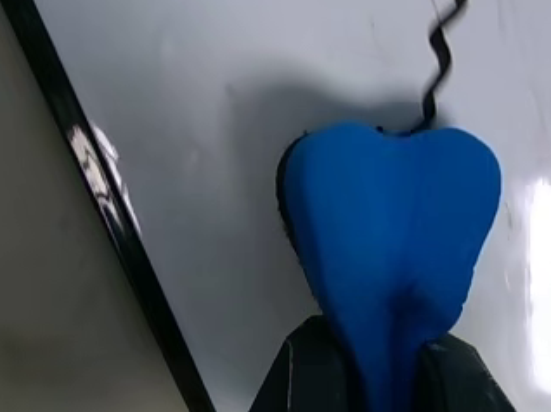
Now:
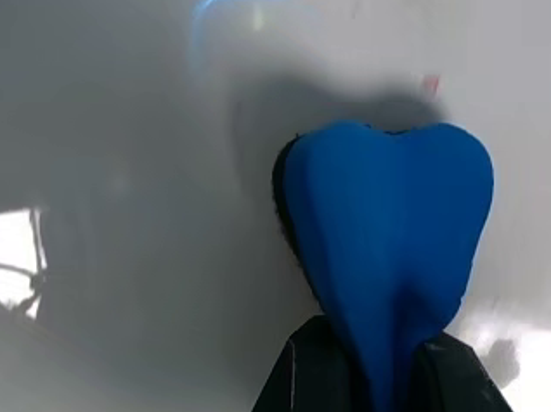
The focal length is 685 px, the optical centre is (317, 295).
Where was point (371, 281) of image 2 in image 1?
moved
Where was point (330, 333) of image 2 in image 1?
on the gripper
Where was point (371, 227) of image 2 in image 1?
moved
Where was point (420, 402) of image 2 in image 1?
on the gripper
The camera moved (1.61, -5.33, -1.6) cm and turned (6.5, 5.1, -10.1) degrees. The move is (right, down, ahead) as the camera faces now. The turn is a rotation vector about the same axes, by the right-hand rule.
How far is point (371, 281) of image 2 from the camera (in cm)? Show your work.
Same point in image 1: it moved, so can't triangulate
Depth ≈ 10.9 cm
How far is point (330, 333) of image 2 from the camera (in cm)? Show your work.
Same point in image 1: it moves with the camera, so can't triangulate
Depth ≈ 11.0 cm
